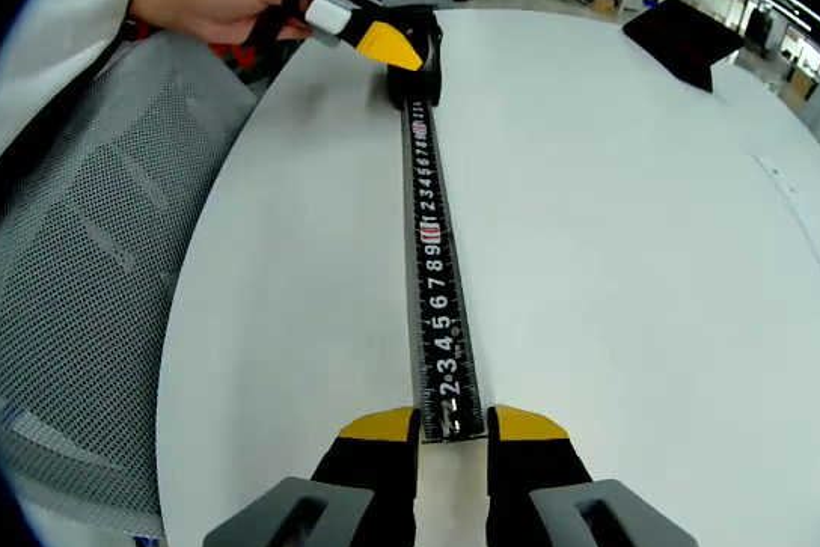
Query: Quick check: width of the tape measure at 446,392 in metres? Answer in JSON.
Result: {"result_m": 0.024}
